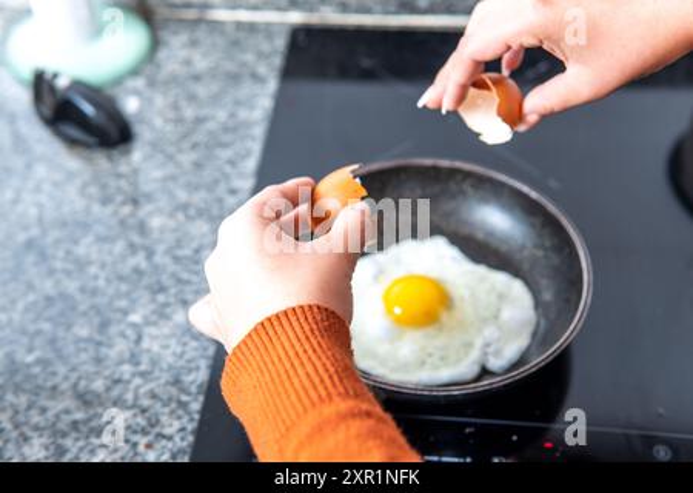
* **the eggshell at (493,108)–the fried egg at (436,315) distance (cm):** 16.6
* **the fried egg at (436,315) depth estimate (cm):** 97.0
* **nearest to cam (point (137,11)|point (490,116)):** point (490,116)
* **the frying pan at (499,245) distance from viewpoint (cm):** 104.6
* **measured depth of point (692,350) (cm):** 96.5
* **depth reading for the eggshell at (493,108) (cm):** 95.5
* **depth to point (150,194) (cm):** 108.4
